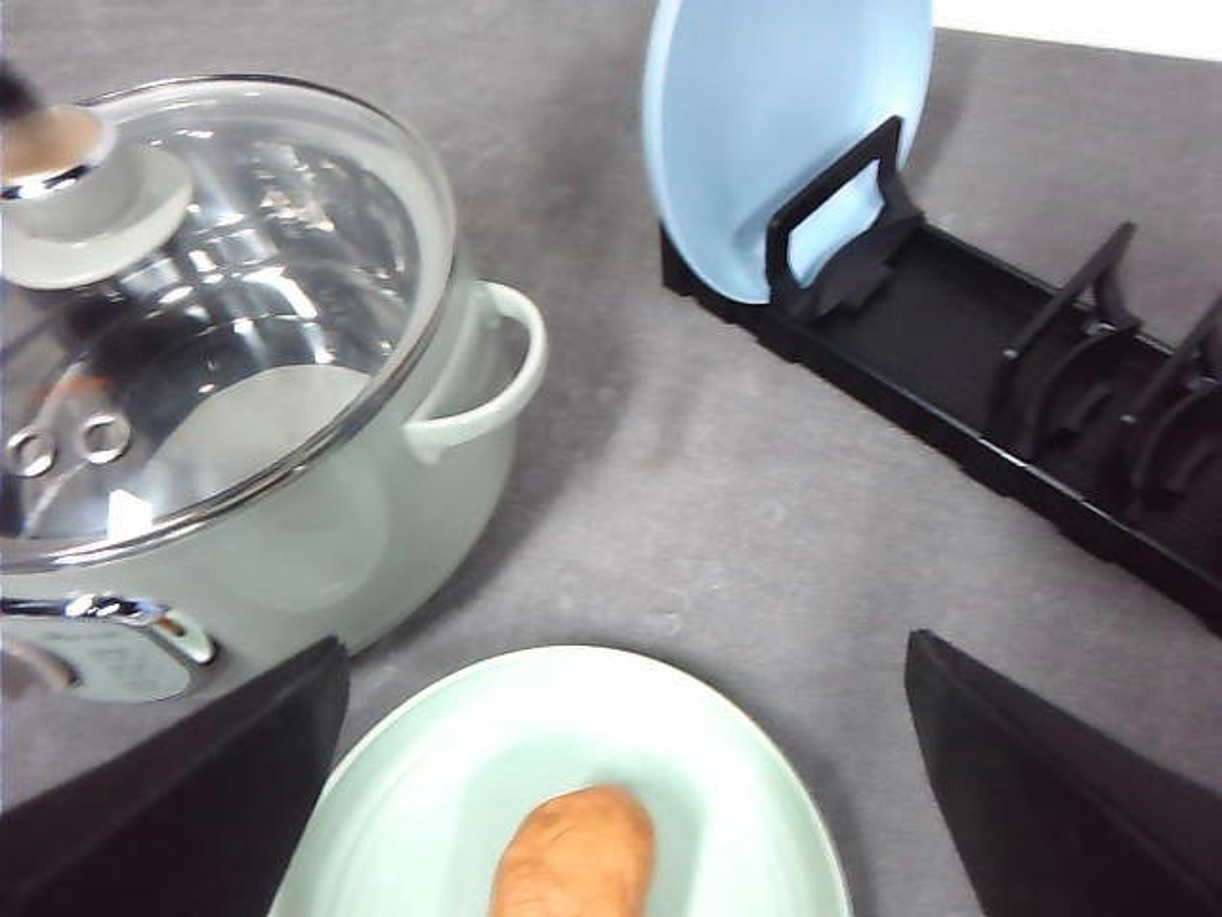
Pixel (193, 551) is 12.6 centimetres above the counter.
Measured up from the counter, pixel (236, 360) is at 2.6 centimetres.
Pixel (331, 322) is 4.4 centimetres above the counter.
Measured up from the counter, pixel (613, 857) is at 5.3 centimetres.
